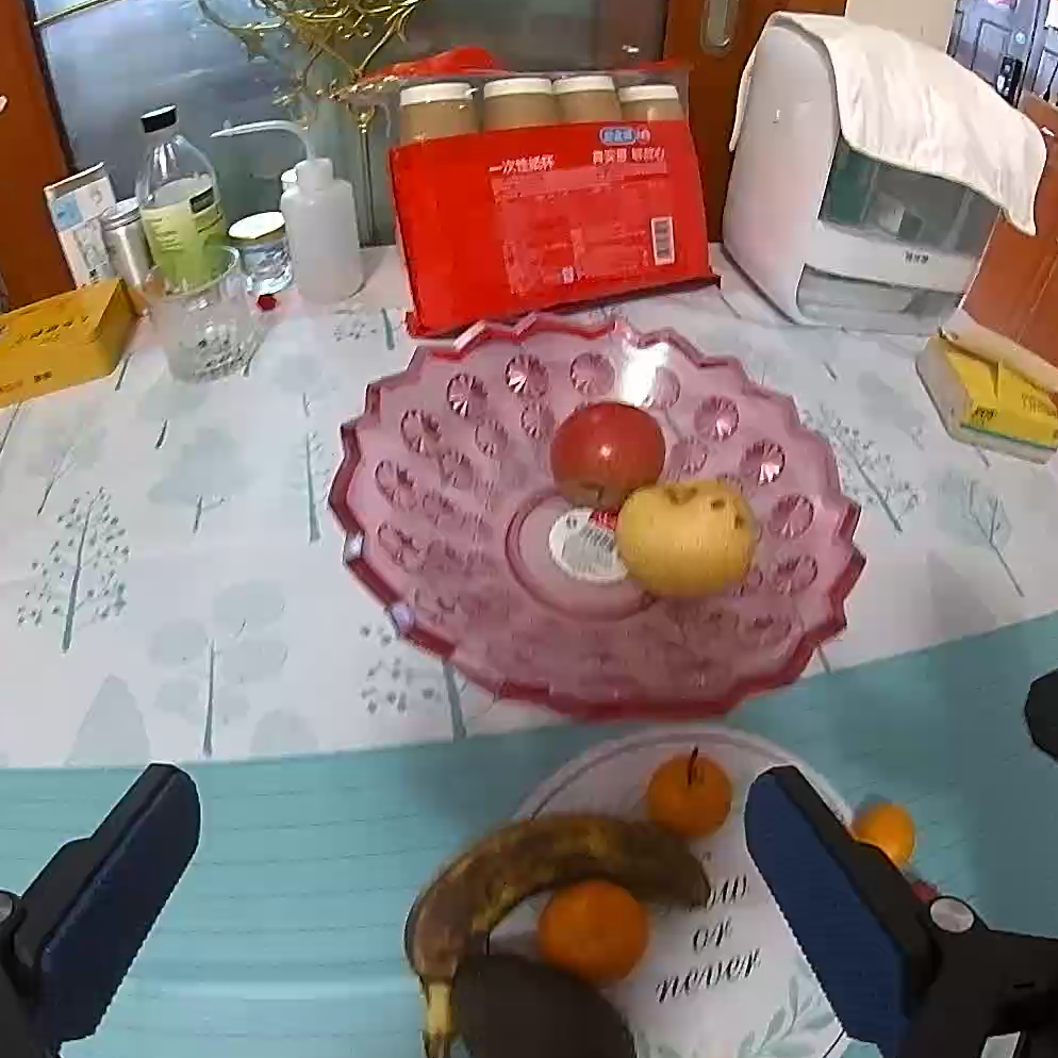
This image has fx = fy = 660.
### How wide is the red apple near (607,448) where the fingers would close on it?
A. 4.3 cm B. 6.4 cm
B.

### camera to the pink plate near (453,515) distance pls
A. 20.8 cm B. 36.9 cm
B.

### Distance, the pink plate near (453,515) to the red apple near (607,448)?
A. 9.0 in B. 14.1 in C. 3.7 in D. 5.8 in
C.

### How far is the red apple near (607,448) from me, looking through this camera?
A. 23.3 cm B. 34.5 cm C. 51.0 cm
B.

